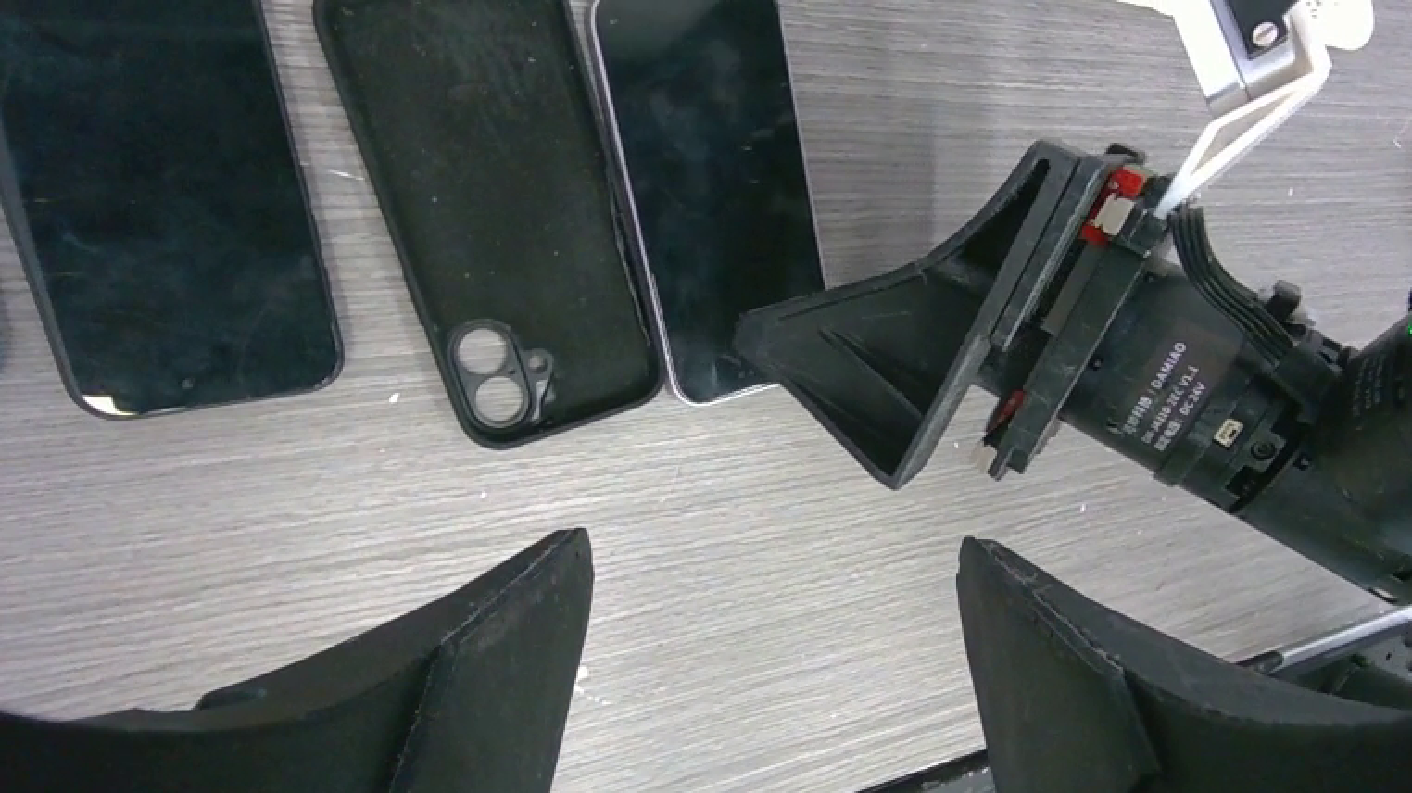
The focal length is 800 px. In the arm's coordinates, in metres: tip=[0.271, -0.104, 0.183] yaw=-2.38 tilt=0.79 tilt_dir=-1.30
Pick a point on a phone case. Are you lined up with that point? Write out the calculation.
Phone case: pixel (460, 82)
Where the gripper would land if lowered vertically: (587, 419)
Offset right in the picture ≈ -0.036 m
Offset up in the picture ≈ 0.112 m
Picture right, in the arm's axes = (cos(yaw), sin(yaw)) = (cos(-2.38), sin(-2.38)) = (-0.724, -0.690)
Picture up, in the arm's axes = (-sin(yaw), cos(yaw)) = (0.690, -0.724)
Move = offset right × picture right + offset up × picture up = -0.036 × (-0.724, -0.690) + 0.112 × (0.690, -0.724) = (0.103, -0.056) m
New position = tip + move = (0.271, -0.104) + (0.103, -0.056) = (0.374, -0.160) m
Length of the move = √(0.103² + (-0.056)²) = 0.117 m
Lined up (within 0.02 m)? 0.117 ≥ 0.02, so no
